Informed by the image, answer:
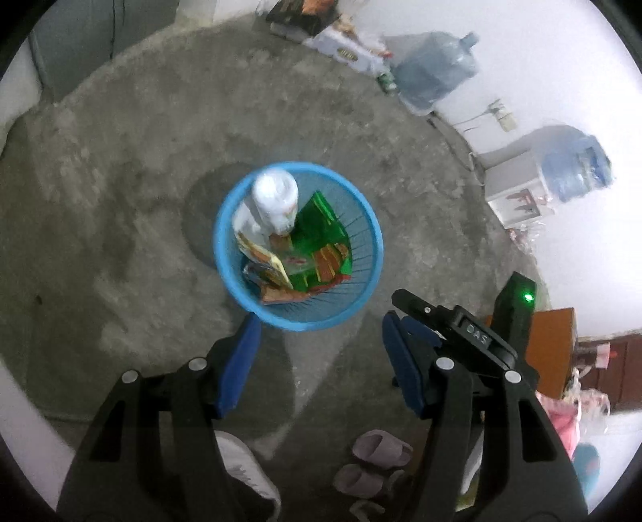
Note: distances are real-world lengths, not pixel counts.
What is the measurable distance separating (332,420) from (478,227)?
960 mm

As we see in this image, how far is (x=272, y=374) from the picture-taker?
19.56 inches

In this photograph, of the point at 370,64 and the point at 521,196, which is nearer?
the point at 370,64

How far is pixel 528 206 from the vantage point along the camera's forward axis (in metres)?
0.901

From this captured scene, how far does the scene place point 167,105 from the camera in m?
0.495

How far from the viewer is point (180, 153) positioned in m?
0.497

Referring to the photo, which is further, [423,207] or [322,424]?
[423,207]

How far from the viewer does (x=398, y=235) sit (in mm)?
715

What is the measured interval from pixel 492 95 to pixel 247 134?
1098mm

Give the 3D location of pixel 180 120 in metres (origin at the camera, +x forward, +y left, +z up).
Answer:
(0.506, 0.366, 0.350)

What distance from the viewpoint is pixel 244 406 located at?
0.457m

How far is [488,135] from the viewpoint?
3.151 ft

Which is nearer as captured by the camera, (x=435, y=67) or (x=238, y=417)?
(x=238, y=417)

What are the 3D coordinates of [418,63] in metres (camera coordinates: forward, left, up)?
(0.740, -0.406, 0.789)

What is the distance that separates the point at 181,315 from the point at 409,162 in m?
0.843

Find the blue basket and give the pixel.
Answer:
(225, 257)

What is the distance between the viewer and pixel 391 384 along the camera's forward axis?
617 millimetres

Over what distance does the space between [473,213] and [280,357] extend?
0.978 m
